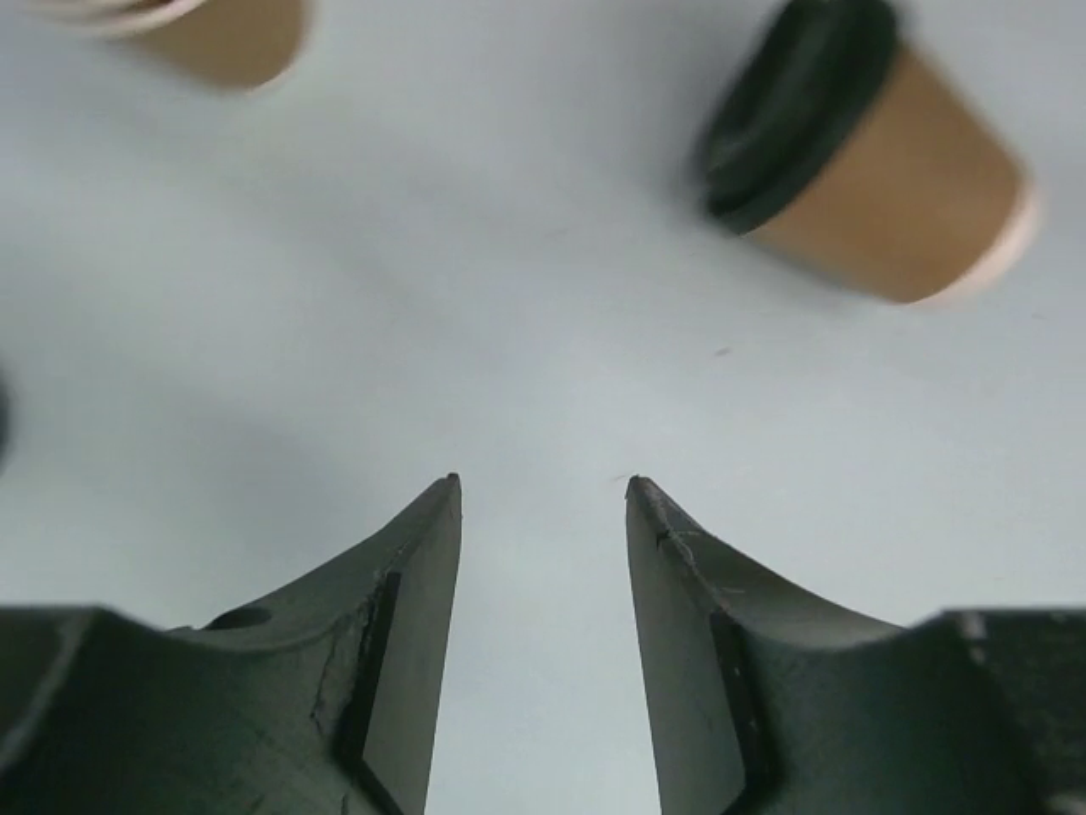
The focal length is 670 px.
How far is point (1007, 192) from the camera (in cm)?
21.6
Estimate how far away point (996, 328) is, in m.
0.290
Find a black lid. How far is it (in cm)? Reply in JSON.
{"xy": [793, 106], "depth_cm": 19.9}
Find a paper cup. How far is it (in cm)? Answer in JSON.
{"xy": [845, 157], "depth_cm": 19.7}
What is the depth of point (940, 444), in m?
0.295
